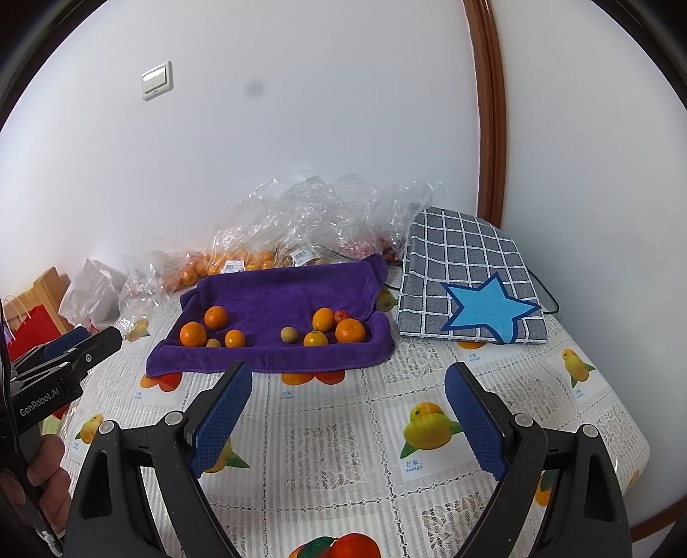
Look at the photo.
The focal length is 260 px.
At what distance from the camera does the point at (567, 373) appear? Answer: ~26.1 cm
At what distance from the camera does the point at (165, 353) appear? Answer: ~32.3 cm
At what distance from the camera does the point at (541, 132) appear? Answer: ~37.3 cm
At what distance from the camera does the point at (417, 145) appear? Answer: ~55.6 cm
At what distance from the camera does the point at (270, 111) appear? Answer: ~47.3 cm
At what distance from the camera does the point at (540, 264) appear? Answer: ~49.1 cm
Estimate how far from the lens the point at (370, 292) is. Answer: ~41.3 cm
